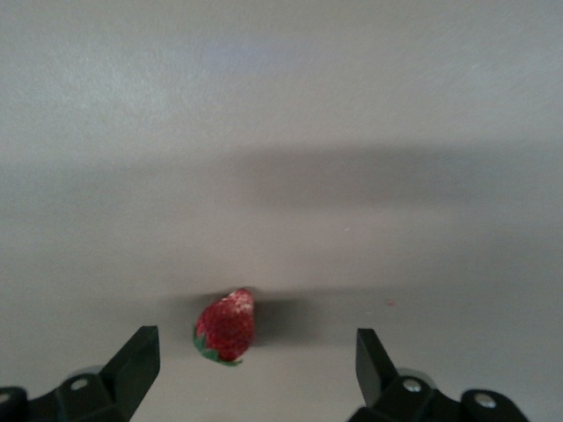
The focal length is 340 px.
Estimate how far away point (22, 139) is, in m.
0.168
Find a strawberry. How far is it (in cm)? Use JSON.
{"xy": [223, 330], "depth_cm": 17.0}
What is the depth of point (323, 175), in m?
0.172
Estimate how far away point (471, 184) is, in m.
0.173
